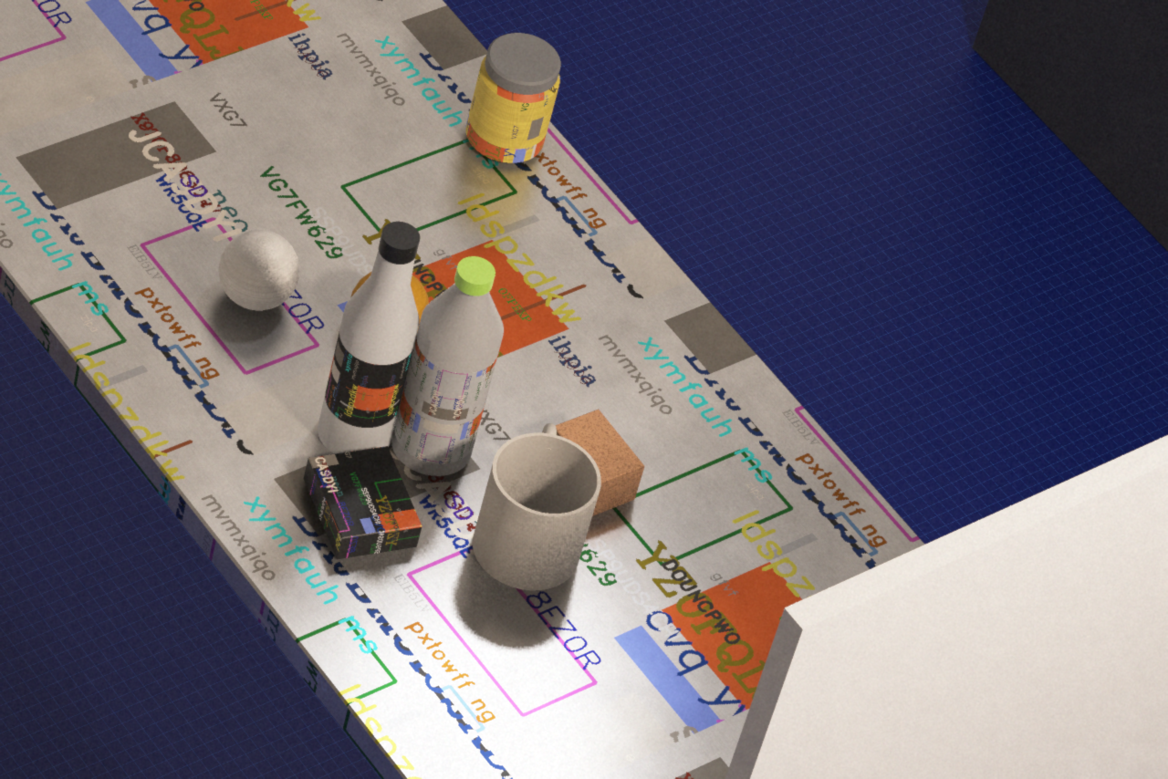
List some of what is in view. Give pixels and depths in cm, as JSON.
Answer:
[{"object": "mug", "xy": [537, 510], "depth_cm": 385.7}, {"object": "ball", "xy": [259, 270], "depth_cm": 390.3}]

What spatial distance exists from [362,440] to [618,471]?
20.6 cm

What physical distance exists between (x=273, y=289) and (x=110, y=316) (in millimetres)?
134

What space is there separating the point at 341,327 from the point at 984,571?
2.449 feet

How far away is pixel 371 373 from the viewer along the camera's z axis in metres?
3.785

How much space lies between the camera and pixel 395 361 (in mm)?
3781

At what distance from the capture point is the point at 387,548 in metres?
3.799

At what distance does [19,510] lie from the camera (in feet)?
16.326

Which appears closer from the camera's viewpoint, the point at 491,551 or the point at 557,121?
the point at 491,551

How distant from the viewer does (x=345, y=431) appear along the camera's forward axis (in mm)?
3838

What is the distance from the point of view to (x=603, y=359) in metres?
3.988

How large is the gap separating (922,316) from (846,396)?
0.551 feet

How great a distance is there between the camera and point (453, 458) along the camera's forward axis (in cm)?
385.5

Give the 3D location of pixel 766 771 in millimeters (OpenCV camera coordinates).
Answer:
(123, 257, 3235)

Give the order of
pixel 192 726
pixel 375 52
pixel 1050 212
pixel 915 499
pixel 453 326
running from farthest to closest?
pixel 1050 212, pixel 915 499, pixel 192 726, pixel 375 52, pixel 453 326

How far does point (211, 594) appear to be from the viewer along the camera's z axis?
4950 mm

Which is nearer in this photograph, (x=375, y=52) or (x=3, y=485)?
(x=375, y=52)

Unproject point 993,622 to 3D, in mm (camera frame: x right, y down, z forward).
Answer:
(279, 159, 3287)
